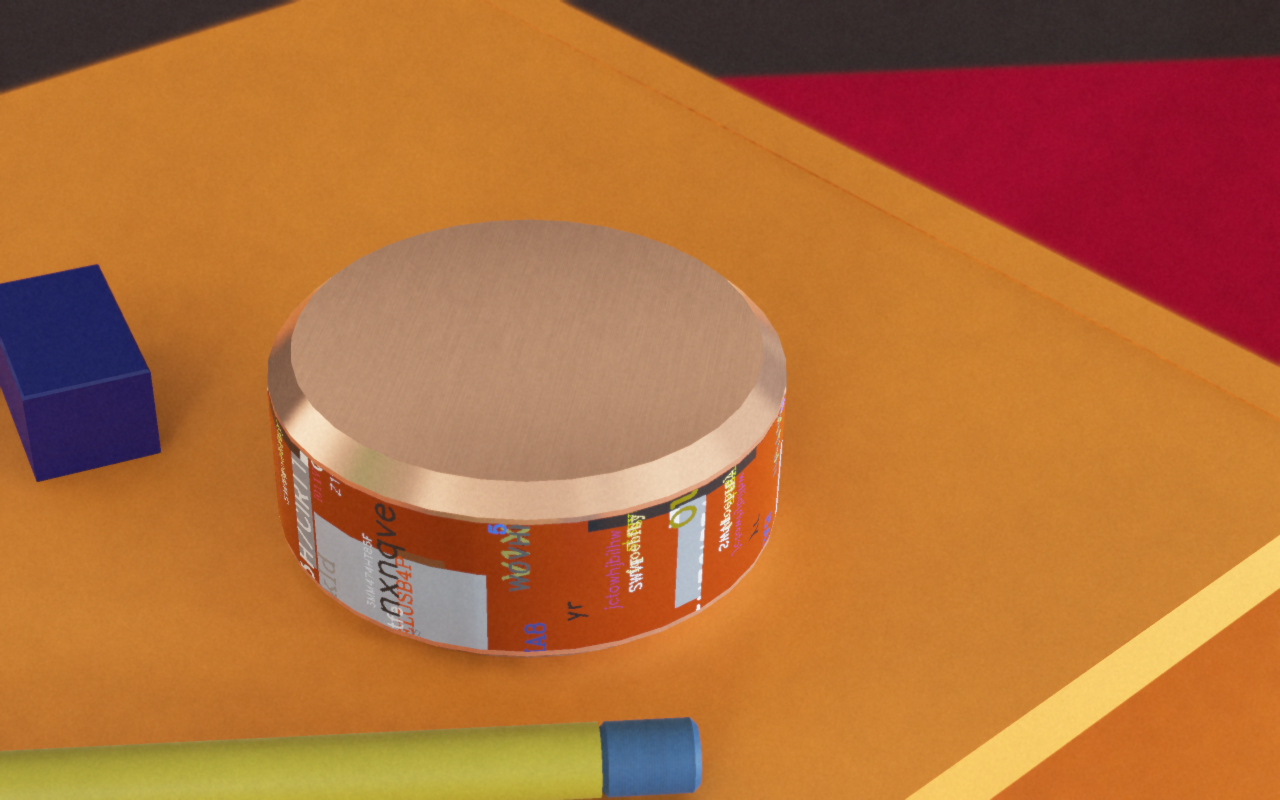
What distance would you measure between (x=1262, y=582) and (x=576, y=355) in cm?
12.8

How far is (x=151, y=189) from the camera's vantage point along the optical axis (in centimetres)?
44.8

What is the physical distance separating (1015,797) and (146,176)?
0.243 meters

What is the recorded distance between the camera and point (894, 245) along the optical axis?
0.437 metres

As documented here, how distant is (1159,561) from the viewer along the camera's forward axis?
354 mm

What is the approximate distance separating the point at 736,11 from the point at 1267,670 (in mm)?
2514

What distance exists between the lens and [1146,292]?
8.141 ft

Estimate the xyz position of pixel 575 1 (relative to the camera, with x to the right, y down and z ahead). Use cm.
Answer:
(-8.7, -53.7, 281.8)

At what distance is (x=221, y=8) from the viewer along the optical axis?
108.46 inches

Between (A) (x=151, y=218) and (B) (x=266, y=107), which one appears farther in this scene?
(B) (x=266, y=107)

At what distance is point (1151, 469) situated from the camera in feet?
1.232

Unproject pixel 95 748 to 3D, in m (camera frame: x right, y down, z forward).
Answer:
(-0.077, 0.049, 0.297)

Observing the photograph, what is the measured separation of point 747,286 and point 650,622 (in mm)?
113

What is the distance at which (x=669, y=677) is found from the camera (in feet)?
1.074

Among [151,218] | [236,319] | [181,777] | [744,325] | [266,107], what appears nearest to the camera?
[181,777]

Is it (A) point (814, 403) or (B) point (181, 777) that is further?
(A) point (814, 403)

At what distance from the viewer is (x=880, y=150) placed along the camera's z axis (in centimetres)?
275.4
